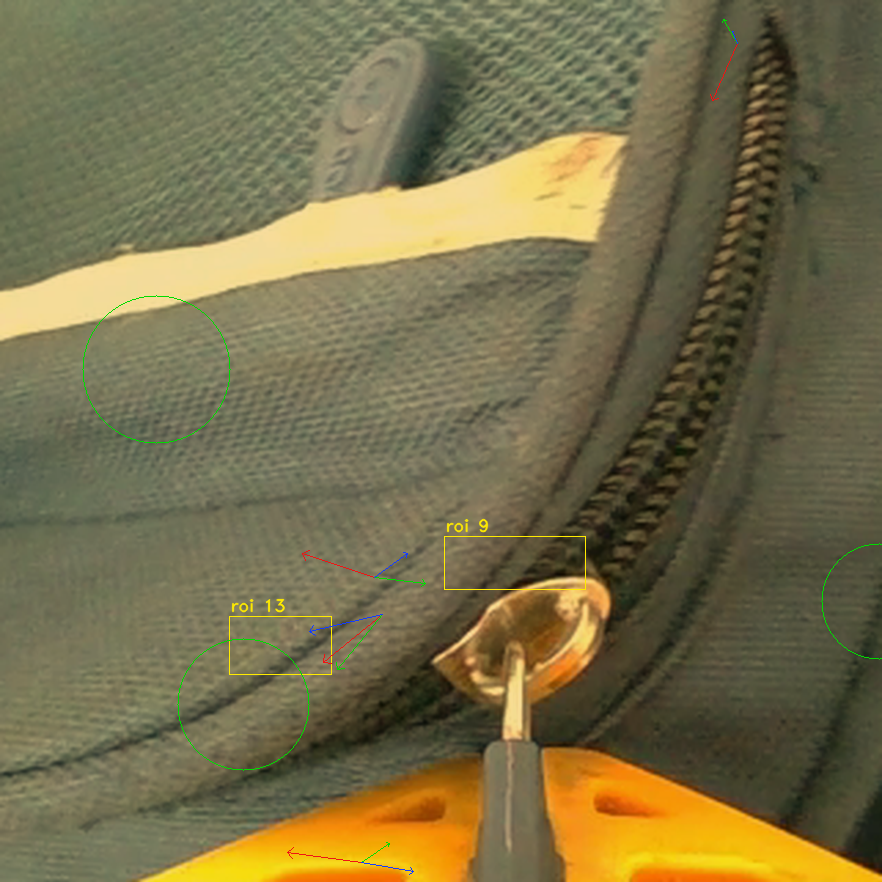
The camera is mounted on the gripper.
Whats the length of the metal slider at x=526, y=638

1.3 centimetres

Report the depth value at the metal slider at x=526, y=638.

8.3 centimetres

